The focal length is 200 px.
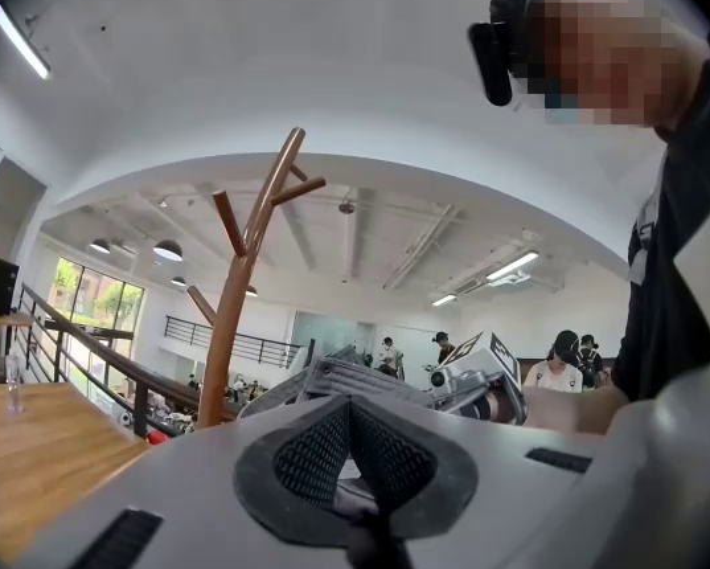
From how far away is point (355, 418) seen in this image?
88 mm

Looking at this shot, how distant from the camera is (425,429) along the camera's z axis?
0.060m

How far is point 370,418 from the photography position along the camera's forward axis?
7.7cm

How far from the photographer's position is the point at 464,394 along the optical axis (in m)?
0.180

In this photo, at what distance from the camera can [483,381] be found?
17.3 cm

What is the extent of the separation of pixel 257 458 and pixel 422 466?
0.179ft

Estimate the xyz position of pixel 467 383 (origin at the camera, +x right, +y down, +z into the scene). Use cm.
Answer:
(12.3, 10.6, 18.6)

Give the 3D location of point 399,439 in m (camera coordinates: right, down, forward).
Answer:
(0.017, 0.057, 0.060)

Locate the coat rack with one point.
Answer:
(237, 303)

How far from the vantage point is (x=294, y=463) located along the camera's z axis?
0.057 meters

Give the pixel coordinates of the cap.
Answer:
(340, 383)

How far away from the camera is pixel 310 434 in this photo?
0.221 ft

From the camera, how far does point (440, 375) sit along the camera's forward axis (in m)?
0.220
